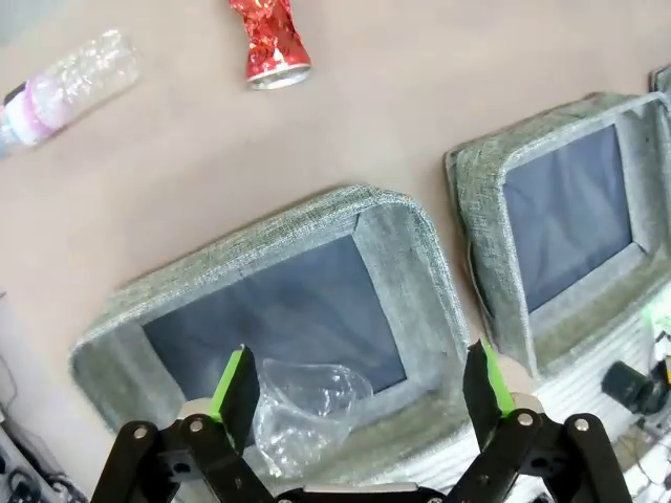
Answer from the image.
Q1. Can you tell if the surface at (535,232) is more than 90 cm away from the camera?
A1. No.

Q2. Compare the surface at (252,46) with the surface at (506,304): which one is closer to the camera?
A2. surface at (252,46)

Q3. Which has the lower depth value, the red can at (268,43) or the surface at (230,93)?
A3. red can at (268,43)

Q4. what depth is the surface at (566,370) at
[centimeters] Number only.
A4. 31.0

Q5. Give the 3D distance separating the red can at (268,43) and the surface at (566,370). [centimeters] Number only.
A5. 38.0

Q6. What is the distance between the camera and the surface at (81,161) (centimeters)? Number only.
A6. 26.9

Q7. Give the depth of the surface at (89,187) relative to the camera. [centimeters] Number only.
A7. 27.5

